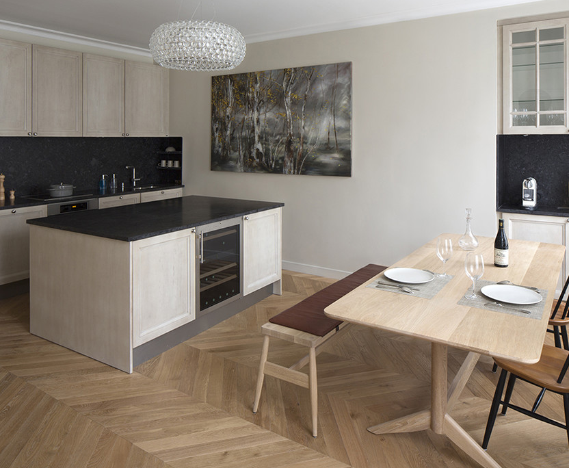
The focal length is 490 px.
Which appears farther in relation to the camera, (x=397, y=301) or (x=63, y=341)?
(x=63, y=341)

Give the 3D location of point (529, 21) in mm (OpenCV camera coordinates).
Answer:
(2042, -1768, 4014)

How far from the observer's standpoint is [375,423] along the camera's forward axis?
101 inches

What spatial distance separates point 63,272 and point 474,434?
2.73 metres

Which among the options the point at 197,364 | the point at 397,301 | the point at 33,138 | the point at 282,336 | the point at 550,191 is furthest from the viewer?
the point at 33,138

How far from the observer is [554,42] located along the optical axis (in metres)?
3.88

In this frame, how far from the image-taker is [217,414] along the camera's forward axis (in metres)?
2.66

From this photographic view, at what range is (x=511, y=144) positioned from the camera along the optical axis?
449 cm

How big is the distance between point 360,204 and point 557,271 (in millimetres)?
2525

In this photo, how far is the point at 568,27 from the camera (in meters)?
3.82

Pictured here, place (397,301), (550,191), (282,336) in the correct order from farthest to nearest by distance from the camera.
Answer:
(550,191) → (282,336) → (397,301)

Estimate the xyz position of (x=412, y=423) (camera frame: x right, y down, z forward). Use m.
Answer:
(0.62, 0.92, 2.37)

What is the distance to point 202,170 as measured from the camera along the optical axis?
6134mm

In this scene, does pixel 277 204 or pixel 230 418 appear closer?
pixel 230 418

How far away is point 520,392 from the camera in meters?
2.86

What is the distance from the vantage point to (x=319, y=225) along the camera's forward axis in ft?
17.4

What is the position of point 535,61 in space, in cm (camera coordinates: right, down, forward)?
(207, -141, 397)

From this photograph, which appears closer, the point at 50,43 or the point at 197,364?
the point at 197,364

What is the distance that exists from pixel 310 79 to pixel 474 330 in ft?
12.6

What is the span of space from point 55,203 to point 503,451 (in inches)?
173

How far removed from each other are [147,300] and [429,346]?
200 cm

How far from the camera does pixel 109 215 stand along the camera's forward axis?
3.68 m

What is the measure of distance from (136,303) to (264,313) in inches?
54.9
